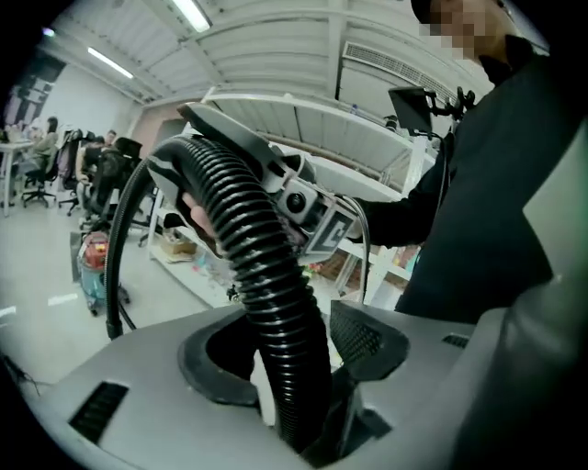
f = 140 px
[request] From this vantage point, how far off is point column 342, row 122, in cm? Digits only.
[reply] 88.1
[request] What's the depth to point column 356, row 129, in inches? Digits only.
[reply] 34.9
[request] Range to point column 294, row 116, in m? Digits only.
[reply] 1.012
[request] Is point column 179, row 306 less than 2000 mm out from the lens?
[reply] Yes
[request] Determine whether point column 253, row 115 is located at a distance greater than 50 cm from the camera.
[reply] Yes
